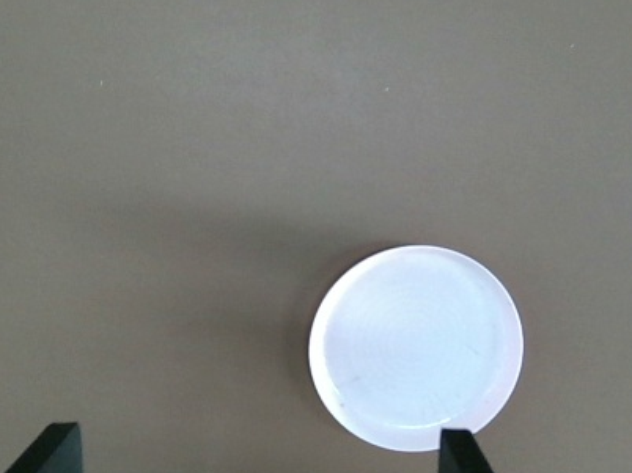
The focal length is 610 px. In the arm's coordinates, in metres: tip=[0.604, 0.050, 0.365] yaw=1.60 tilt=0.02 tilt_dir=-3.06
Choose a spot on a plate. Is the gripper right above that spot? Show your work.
Plate: at (415, 340)
Going straight down, the gripper lands at: (290, 248)
Offset right in the image ≈ 0.109 m
Offset up in the image ≈ -0.082 m
Image right, in the arm's axes = (cos(yaw), sin(yaw)) = (cos(1.60), sin(1.60)) = (-0.029, 1.000)
Image up, in the arm's axes = (-sin(yaw), cos(yaw)) = (-1.000, -0.029)
Move = offset right × image right + offset up × image up = 0.109 × (-0.029, 1.000) + (-0.082) × (-1.000, -0.029) = (0.079, 0.111) m
Target = tip + move = (0.604, 0.050) + (0.079, 0.111) = (0.683, 0.161) m
Distance to move = √(0.079² + 0.111²) = 0.136 m
Lined up (within 0.02 m)? 0.136 ≥ 0.02, so no
